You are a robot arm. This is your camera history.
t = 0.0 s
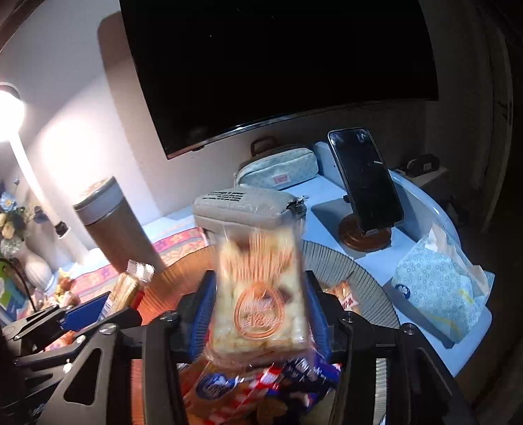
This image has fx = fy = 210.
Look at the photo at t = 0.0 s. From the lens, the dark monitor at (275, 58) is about 13 in away.
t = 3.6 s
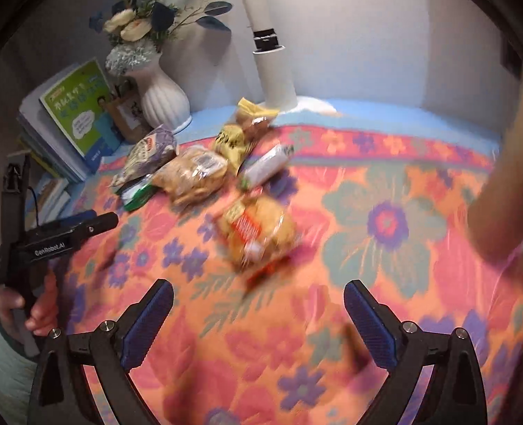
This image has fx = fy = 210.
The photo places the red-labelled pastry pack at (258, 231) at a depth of 6 in.
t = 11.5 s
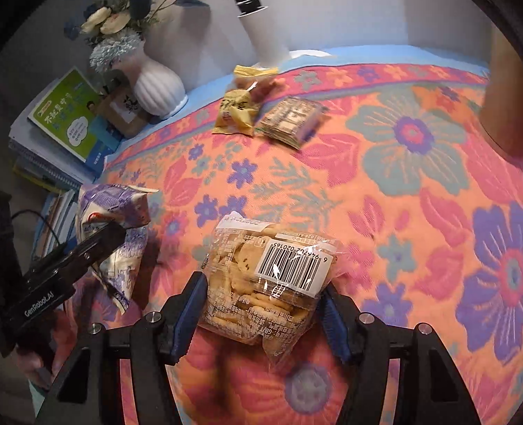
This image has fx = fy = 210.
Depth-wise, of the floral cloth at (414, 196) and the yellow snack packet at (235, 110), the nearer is the floral cloth.
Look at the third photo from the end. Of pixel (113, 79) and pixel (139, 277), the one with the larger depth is pixel (113, 79).
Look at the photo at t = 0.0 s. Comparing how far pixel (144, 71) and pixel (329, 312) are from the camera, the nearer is pixel (329, 312).
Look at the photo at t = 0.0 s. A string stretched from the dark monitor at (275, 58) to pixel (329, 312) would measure 17 in.
